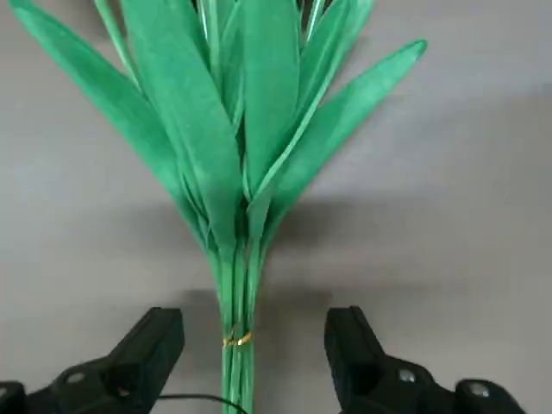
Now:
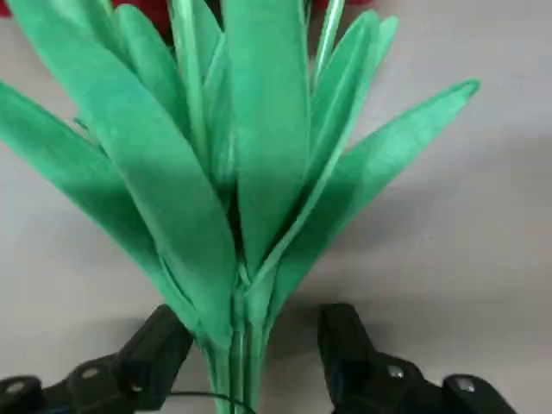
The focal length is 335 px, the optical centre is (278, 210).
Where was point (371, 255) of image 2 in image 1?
[352, 198]
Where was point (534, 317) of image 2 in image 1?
[485, 254]
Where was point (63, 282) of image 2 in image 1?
[95, 215]
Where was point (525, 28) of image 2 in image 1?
[484, 12]
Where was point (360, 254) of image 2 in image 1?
[343, 197]
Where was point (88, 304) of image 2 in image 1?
[115, 234]
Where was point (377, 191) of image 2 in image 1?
[351, 130]
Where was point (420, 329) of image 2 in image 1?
[391, 261]
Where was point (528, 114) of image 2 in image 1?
[484, 83]
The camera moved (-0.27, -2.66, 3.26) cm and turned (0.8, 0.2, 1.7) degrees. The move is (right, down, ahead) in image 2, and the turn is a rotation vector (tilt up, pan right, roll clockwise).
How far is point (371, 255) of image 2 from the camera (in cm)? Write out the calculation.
Same point in image 1: (352, 198)
Lens distortion: small
Without the rotation = (352, 198) rotated by (-0.8, -0.2, -1.7) degrees = (350, 201)
Disparity in y = 201 - 255 = -54 px
Pixels from centre = 201 - 210 = -9 px
Depth = (focal length × move down - pixels from centre × move ahead) / disparity = (335 × (-2.66) - (-9) × 3.26) / (-54) = (-891.1 - (-29.34)) / (-54) = -861.76 / (-54) = 16.0 cm
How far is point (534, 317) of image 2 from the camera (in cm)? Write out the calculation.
Same point in image 1: (485, 254)
Lens distortion: small
Without the rotation = (485, 254) rotated by (-0.8, -0.2, -1.7) degrees = (485, 253)
Disparity in y = 253 - 317 = -64 px
Pixels from centre = 253 - 210 = 43 px
Depth = (focal length × move down - pixels from centre × move ahead) / disparity = (335 × (-2.66) - 43 × 3.26) / (-64) = (-891.1 - 140.18) / (-64) = -1031.28 / (-64) = 16.1 cm
